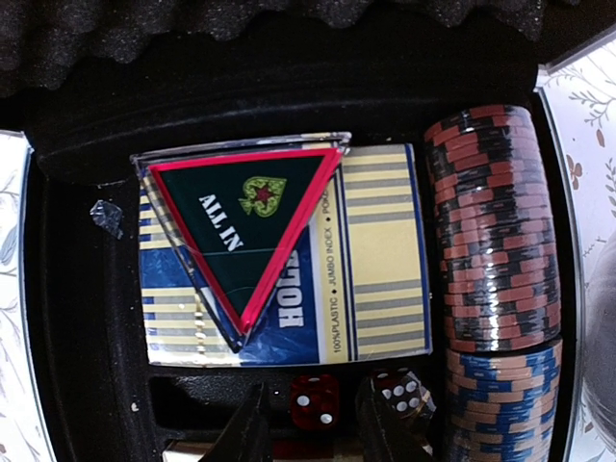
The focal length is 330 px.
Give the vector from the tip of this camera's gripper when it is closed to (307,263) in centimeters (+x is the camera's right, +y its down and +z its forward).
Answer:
(-0.2, -4.3, 0.1)

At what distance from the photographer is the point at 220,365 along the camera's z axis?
0.092 metres

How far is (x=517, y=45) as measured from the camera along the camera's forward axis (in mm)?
81

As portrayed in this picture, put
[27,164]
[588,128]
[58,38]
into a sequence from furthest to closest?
[588,128] > [27,164] > [58,38]

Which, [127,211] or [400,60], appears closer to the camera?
[400,60]

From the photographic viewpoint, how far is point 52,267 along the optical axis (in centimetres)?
10.1

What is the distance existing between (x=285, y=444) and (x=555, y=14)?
0.539 ft

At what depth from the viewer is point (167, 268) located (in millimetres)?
96

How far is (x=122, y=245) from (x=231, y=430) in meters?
0.087

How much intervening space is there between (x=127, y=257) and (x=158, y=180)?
0.042m

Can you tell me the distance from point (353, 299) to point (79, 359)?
11.1cm

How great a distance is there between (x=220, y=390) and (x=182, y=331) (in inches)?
1.27

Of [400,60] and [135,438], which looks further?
[135,438]

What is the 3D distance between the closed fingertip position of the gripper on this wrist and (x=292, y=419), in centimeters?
1.1

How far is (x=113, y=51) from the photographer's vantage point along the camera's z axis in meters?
0.081

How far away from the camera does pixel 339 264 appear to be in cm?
9.4

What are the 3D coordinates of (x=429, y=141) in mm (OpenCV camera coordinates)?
(37, -27, 94)

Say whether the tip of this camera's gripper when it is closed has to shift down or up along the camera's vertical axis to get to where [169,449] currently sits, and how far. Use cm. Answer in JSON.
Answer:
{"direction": "down", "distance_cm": 2.4}

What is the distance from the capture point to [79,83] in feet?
0.284

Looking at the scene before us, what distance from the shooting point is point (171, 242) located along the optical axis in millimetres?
91

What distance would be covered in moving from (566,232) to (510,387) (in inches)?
2.09

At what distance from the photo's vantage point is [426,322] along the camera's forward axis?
90mm

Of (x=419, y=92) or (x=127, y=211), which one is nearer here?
(x=419, y=92)

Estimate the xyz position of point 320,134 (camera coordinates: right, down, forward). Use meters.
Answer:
(0.003, -0.027, 0.090)

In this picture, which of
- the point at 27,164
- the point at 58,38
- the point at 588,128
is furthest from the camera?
the point at 588,128

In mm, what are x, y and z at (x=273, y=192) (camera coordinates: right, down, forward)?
(-10, -10, 93)

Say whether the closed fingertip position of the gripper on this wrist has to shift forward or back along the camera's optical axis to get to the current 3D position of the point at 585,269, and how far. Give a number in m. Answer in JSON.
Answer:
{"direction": "forward", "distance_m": 0.020}
